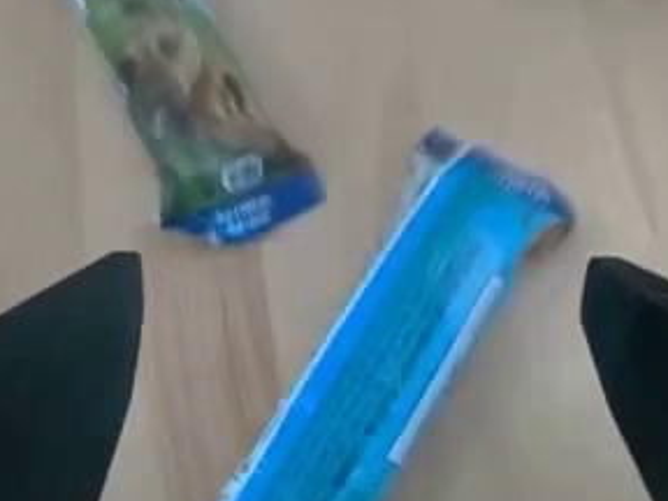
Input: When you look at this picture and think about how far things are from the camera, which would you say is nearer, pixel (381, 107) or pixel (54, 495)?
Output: Pixel (54, 495).
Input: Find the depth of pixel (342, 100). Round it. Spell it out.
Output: Twenty-one centimetres.
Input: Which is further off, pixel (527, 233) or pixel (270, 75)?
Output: Pixel (270, 75).
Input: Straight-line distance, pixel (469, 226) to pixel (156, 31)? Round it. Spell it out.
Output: Ten centimetres.
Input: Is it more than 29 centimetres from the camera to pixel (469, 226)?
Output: Nope.
